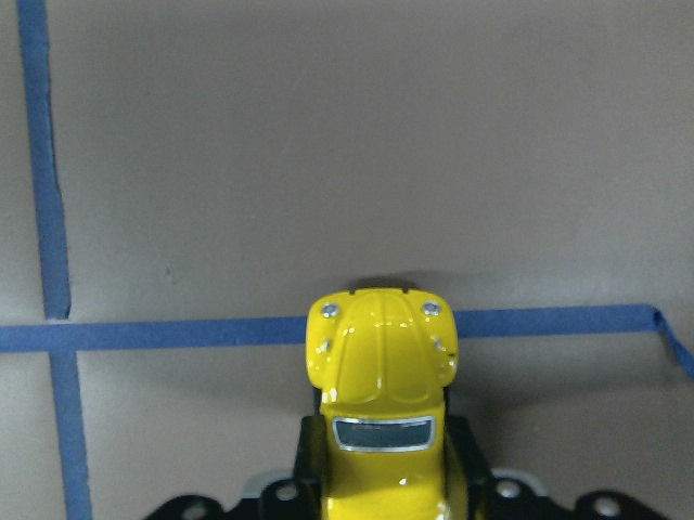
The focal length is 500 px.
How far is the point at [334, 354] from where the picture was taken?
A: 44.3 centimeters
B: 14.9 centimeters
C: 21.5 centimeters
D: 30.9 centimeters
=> B
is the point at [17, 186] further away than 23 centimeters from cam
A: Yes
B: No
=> B
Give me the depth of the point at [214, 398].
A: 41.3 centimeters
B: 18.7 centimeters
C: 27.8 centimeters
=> B
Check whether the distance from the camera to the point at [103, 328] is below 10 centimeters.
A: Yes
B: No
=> B
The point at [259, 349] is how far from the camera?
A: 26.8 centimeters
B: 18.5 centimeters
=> B
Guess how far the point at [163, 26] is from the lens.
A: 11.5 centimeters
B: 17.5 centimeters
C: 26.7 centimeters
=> B
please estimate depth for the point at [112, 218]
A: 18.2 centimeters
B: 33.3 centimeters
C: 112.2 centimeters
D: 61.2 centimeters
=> A
